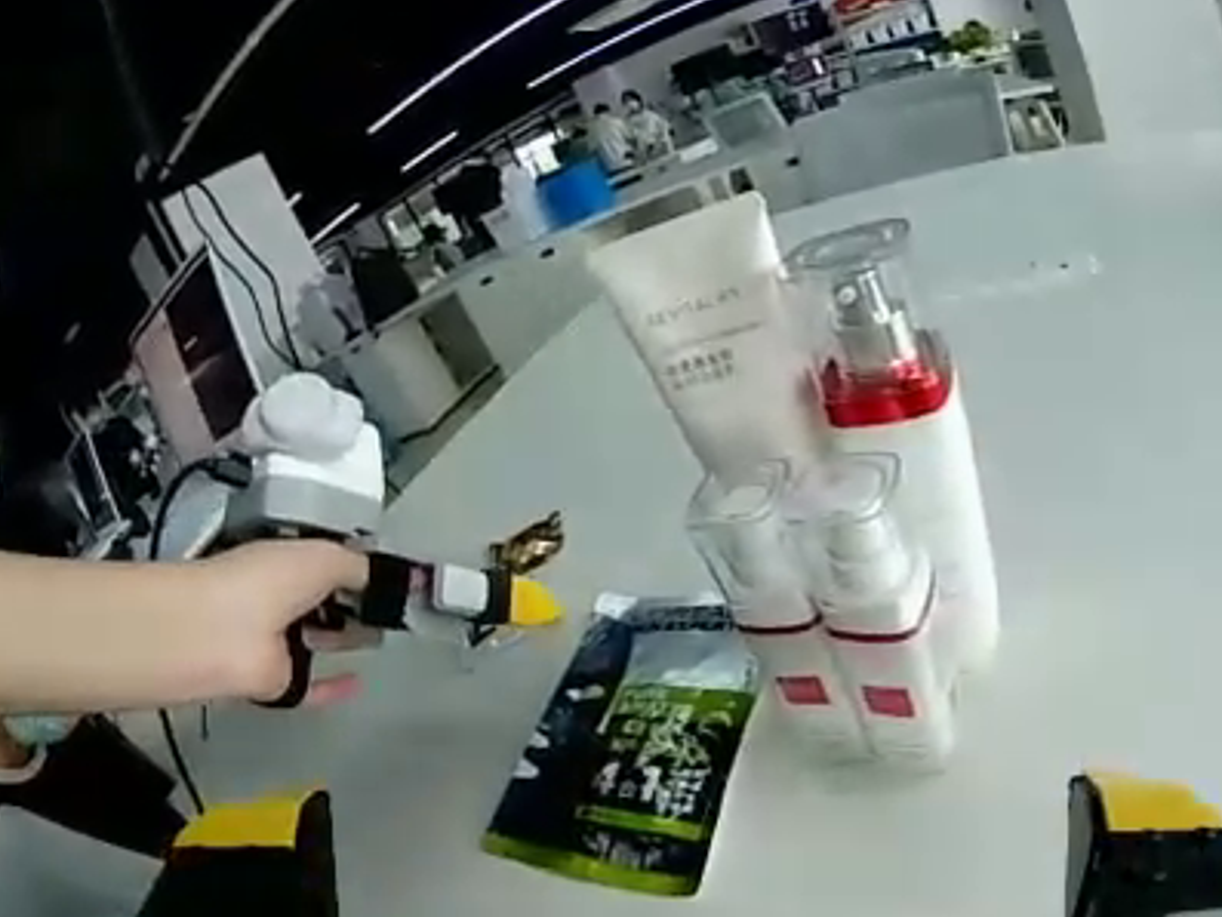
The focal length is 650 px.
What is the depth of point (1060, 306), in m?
0.419
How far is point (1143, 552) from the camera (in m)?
0.229
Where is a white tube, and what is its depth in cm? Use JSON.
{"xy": [691, 284], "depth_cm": 18.3}
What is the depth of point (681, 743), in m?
0.256
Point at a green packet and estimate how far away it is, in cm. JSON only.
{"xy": [611, 801], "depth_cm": 24.4}
